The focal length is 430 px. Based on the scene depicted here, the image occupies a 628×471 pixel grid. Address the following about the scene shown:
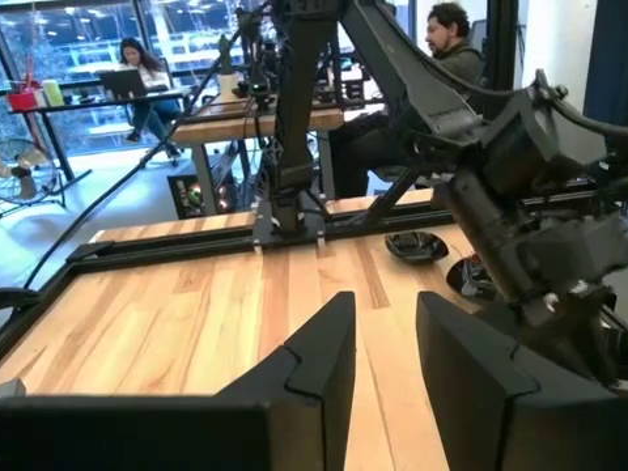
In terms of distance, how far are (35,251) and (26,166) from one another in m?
1.25

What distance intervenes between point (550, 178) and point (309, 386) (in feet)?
1.00

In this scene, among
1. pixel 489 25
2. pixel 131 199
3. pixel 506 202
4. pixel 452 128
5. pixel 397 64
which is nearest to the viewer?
pixel 506 202

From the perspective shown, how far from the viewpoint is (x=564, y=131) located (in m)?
0.29

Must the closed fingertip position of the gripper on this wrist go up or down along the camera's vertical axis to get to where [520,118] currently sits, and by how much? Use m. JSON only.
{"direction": "up", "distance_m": 0.107}

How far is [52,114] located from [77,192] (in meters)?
0.83

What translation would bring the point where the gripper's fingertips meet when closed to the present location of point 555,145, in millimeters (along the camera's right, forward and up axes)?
(149, 174, 83)

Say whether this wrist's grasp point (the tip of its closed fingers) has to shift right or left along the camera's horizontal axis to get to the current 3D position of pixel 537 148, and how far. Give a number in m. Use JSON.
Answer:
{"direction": "right", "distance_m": 0.140}

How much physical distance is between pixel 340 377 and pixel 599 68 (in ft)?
12.00

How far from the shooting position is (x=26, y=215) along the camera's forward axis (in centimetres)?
370.6

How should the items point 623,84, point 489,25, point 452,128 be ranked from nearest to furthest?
1. point 452,128
2. point 489,25
3. point 623,84

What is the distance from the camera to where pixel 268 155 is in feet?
2.17

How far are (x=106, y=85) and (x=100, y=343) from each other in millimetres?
3788

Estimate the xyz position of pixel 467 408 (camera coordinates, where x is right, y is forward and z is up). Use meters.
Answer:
(0.026, 0.070, -0.030)

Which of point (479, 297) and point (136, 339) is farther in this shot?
point (136, 339)

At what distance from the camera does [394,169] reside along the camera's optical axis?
92.76 inches

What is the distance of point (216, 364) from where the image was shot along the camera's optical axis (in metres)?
0.49

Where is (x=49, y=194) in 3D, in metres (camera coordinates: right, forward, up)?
(-2.293, 3.865, 0.358)

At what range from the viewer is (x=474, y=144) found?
0.34 meters

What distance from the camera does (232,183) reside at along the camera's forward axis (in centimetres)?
280.1

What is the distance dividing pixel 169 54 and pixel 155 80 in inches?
21.72

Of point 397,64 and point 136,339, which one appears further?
point 136,339

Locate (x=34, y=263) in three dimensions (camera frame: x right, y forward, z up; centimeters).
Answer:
(-176.7, 282.5, -18.0)

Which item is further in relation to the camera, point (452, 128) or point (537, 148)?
point (452, 128)

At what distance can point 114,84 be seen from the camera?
3750 millimetres

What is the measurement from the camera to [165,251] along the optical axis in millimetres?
745

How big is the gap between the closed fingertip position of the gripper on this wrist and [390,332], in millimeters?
401
